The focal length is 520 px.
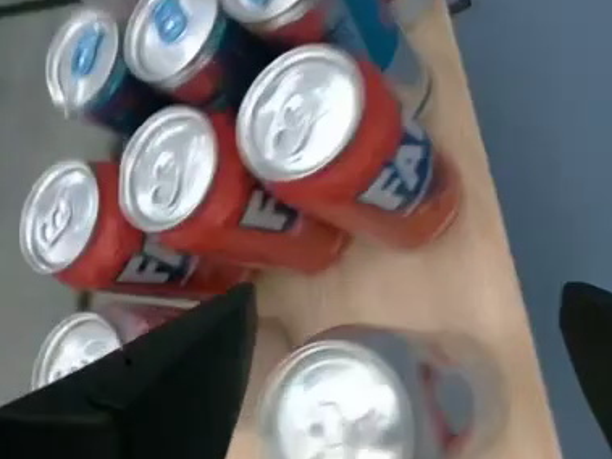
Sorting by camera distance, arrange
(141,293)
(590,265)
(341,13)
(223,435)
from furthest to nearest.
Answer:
(590,265), (141,293), (341,13), (223,435)

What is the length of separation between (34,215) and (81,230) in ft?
0.114

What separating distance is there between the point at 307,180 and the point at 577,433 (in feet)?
0.996

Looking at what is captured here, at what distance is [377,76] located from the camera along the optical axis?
205mm

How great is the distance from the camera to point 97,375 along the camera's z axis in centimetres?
7.0

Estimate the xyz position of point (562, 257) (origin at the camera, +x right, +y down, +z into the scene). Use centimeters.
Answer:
(20.3, 2.3, 39.5)

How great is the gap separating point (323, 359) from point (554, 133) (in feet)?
1.102

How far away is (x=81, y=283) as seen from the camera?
0.845ft

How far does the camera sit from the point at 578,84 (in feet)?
1.377

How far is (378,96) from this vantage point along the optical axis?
0.200 metres

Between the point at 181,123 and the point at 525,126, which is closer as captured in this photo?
the point at 181,123

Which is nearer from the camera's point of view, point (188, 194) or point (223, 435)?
point (223, 435)

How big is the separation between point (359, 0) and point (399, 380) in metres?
0.158

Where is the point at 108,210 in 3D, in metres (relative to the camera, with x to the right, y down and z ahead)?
(-0.091, -0.009, 0.254)

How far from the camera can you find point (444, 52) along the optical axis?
32.3 cm

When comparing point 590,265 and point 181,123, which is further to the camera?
point 590,265

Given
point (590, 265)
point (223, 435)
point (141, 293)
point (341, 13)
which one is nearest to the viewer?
point (223, 435)

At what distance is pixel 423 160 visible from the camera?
227 millimetres

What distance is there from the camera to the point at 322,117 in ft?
0.666

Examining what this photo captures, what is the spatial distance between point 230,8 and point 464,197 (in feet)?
0.532

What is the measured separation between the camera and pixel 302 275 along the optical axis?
0.341m

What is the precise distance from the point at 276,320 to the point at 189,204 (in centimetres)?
13.9

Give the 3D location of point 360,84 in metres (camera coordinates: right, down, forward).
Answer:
(0.021, -0.056, 0.200)
